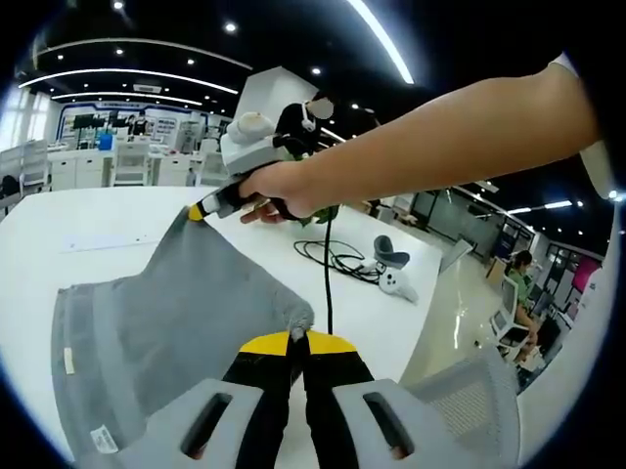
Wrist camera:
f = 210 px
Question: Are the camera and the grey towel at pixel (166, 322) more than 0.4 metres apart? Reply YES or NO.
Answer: NO.

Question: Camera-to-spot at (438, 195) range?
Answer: ~5.53 metres.

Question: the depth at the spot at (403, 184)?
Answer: ~0.18 metres.

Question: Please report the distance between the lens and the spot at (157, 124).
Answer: ~4.20 metres.

